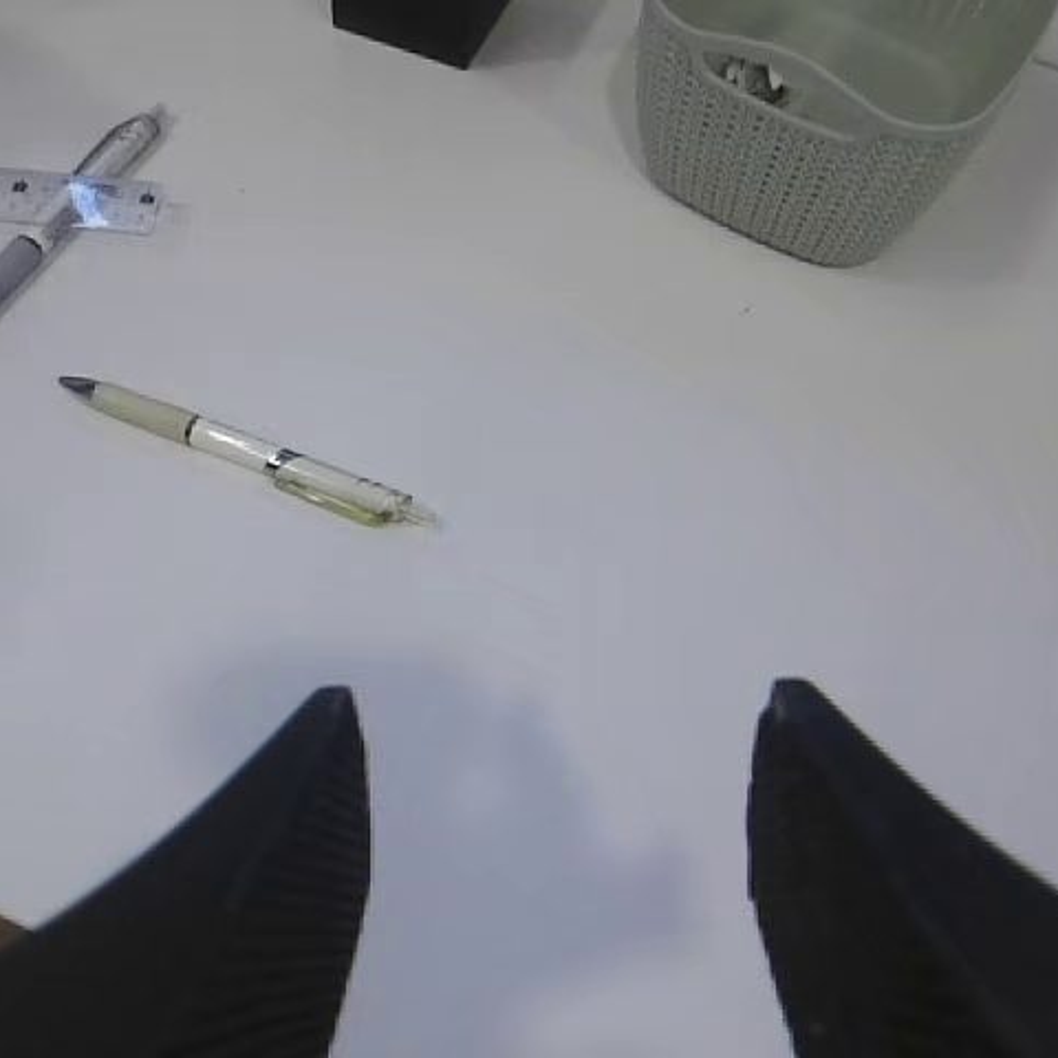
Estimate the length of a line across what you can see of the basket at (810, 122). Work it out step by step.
Real span ≈ 14.2 cm
Edge pixels: (642, 133), (984, 133)
Span in the image = 984 − 642 = 342 px
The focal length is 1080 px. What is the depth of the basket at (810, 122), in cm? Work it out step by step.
Distance = focal length × real span / span in the image = 1080 × 14.2 / 342 = 44.8 cm
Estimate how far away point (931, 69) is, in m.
0.56
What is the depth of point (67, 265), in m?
0.44
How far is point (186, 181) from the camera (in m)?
0.47
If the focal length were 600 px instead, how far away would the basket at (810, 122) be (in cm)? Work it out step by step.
Distance = focal length × real span / span in the image = 600 × 14.2 / 342 = 24.9 cm
